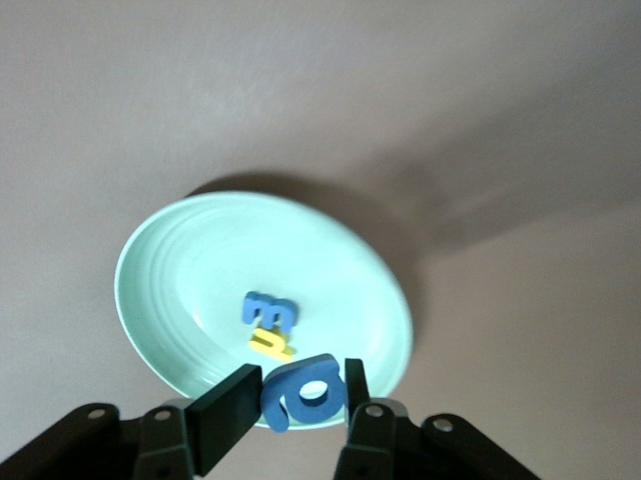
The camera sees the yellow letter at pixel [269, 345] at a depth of 0.280 m.
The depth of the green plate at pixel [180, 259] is 0.265 m.
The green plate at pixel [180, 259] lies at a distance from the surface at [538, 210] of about 0.225 m.
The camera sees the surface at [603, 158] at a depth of 0.197 m.
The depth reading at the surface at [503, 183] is 0.211 m.
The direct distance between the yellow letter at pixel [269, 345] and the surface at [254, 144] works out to 0.143 m.
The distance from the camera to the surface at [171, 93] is 0.215 m.
